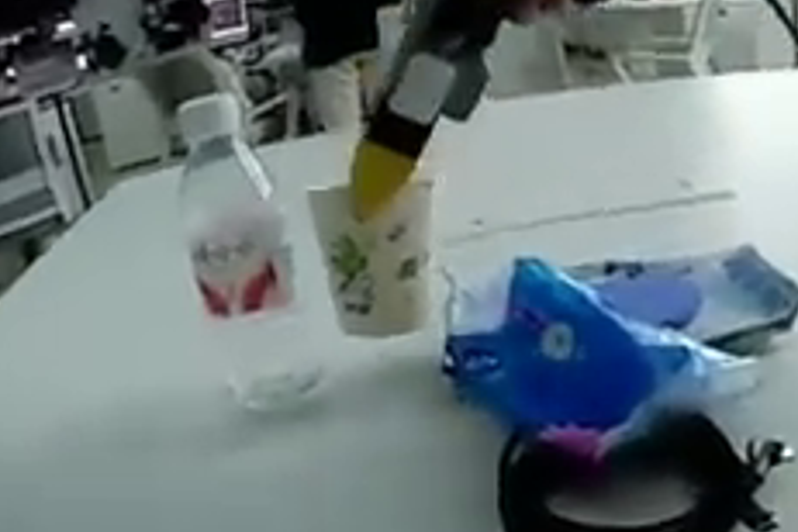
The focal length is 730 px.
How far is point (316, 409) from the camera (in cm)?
40.2
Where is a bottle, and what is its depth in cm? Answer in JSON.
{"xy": [226, 198], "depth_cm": 35.2}
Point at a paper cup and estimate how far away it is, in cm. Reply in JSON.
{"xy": [374, 260], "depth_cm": 36.4}
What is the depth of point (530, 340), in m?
0.37
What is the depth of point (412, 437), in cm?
36.8
